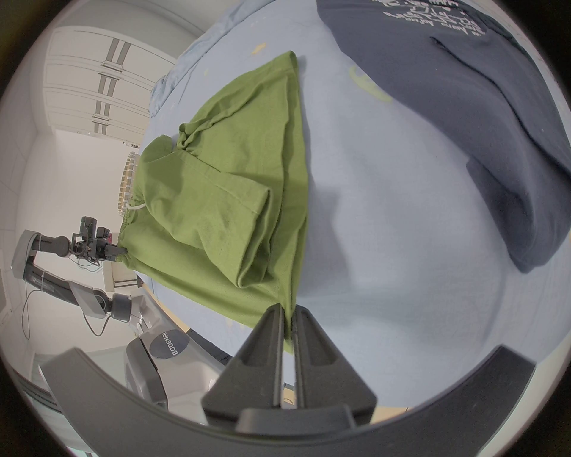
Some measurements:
range to the spot at column 372, row 359 (centimeters) ... 7.2
the spot at column 187, row 255 depth (centimeters) ... 14.4
depth of the spot at column 338, row 315 (centimeters) ... 8.6
the spot at column 151, row 212 distance from lens (centimeters) ... 17.4
the spot at column 237, row 330 observed depth (centimeters) ... 13.2
the spot at column 390, row 108 camera depth (centimeters) ... 7.3
real distance the spot at column 237, row 330 to the spot at column 372, row 359 (centimeters) ... 12.0
the spot at column 177, row 270 depth (from camera) (centimeters) ... 14.4
